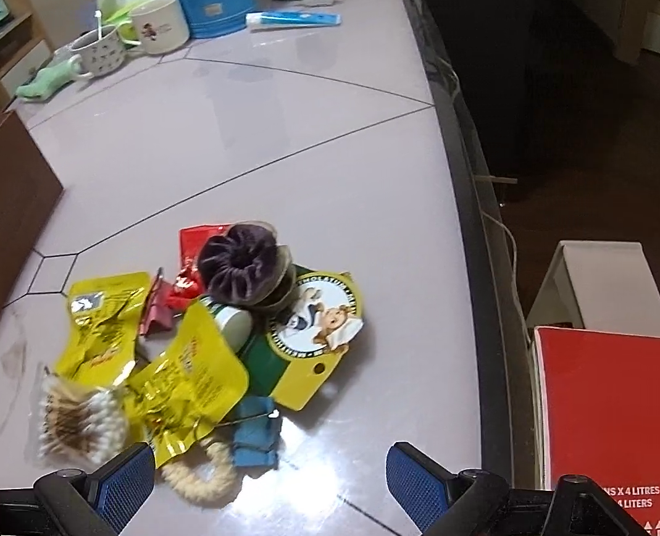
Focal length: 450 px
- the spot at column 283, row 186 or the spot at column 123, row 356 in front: spot at column 123, row 356
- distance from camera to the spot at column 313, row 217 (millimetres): 384
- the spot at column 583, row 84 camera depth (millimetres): 1925
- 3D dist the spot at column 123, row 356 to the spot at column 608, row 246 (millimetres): 963
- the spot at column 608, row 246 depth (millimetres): 876
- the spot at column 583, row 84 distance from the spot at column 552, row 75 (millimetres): 167
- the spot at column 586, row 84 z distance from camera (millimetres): 1918
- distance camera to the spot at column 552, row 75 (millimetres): 1963
